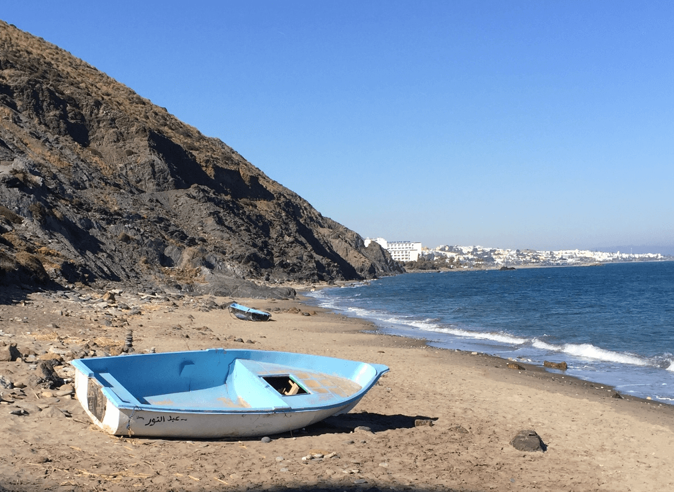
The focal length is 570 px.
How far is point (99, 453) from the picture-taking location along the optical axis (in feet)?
21.4

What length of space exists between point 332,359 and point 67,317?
10.4m

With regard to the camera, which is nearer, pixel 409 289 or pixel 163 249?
pixel 163 249

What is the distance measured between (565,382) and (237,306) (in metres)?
15.0

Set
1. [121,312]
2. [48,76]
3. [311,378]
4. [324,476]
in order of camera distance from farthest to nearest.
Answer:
1. [48,76]
2. [121,312]
3. [311,378]
4. [324,476]

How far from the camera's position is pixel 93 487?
559 centimetres

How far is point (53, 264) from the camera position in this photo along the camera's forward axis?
2611 centimetres

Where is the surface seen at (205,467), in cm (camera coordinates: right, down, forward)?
(-149, 251, 650)

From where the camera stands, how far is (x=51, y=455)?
623 cm

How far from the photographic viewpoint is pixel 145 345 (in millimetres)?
14172

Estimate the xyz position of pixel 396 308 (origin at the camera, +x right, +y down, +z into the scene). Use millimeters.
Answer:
(4163, 4397, 40156)

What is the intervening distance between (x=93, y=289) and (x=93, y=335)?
13105 mm

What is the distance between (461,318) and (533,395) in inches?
818

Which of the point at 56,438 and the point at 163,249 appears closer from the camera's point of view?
the point at 56,438

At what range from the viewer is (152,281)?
3534 centimetres

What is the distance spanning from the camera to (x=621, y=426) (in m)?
9.98

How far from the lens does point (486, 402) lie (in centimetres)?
1135

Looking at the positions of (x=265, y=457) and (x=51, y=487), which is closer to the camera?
(x=51, y=487)

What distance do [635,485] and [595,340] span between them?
693 inches

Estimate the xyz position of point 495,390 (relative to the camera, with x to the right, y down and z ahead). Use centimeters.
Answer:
(347, 318, 1256)

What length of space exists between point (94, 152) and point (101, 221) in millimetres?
17330

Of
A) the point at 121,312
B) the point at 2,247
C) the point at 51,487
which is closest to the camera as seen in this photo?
the point at 51,487

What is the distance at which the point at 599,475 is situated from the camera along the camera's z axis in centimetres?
748
